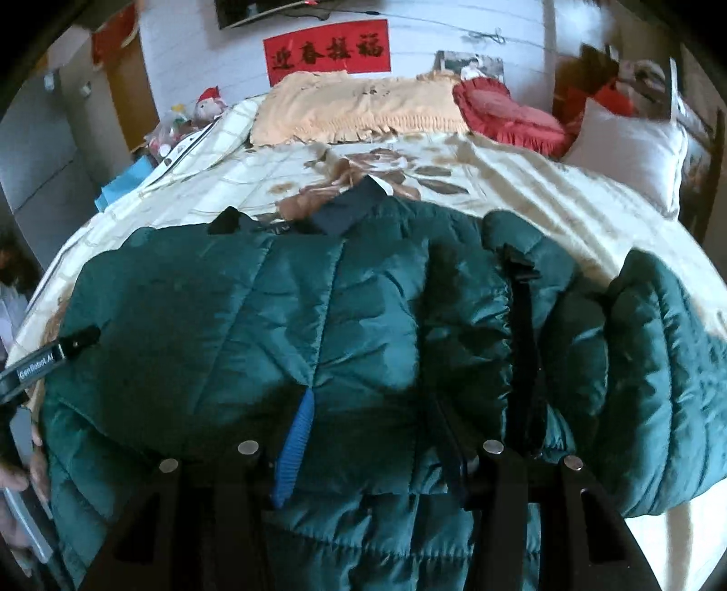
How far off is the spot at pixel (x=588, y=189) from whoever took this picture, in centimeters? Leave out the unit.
31.1
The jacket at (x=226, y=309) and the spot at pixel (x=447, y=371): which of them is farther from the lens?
jacket at (x=226, y=309)
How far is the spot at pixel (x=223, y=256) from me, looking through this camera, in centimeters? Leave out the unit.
15.3
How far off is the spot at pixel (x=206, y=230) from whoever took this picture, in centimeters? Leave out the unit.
23.1
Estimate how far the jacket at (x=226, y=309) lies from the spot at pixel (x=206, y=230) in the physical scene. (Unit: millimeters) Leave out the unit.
158
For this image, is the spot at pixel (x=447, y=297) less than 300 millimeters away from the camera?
yes
